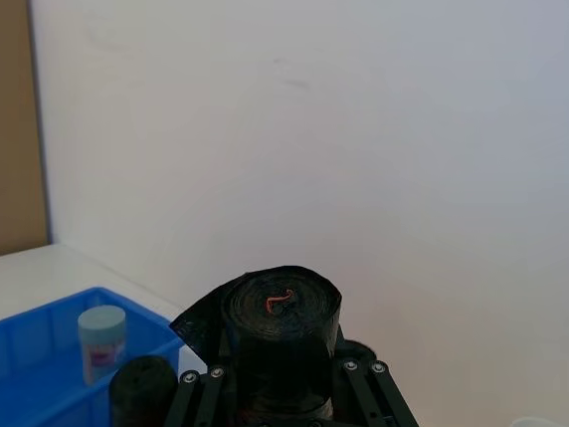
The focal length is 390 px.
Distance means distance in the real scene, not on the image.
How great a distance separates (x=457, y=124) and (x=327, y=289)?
10.26 inches

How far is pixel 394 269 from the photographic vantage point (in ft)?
1.303

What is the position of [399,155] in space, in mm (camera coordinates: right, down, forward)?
(109, -55, 376)

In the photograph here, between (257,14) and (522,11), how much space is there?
0.856ft

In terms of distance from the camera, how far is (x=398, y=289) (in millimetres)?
399

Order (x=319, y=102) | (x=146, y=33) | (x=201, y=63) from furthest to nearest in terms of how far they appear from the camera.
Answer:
(x=146, y=33), (x=201, y=63), (x=319, y=102)

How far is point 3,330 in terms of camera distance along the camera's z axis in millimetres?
416

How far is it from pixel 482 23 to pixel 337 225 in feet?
0.729

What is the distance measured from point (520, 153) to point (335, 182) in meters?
0.169

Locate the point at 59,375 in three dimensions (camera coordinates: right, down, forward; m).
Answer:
(-0.264, 0.190, 0.445)

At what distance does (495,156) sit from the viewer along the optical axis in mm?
329

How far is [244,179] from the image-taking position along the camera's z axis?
1.607 ft

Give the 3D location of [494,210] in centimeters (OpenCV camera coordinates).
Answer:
(17.8, -0.2, 33.6)

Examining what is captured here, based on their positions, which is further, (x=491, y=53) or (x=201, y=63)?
(x=201, y=63)

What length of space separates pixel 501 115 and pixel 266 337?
29.5 cm

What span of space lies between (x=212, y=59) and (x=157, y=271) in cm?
34.0

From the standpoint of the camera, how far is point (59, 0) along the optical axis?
0.633 meters

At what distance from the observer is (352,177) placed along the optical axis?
0.407m

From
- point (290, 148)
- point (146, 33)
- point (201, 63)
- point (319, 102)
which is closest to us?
point (319, 102)

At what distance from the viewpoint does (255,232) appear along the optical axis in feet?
1.625

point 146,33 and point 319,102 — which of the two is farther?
point 146,33

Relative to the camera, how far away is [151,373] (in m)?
0.234

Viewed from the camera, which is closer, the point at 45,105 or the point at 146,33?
the point at 146,33
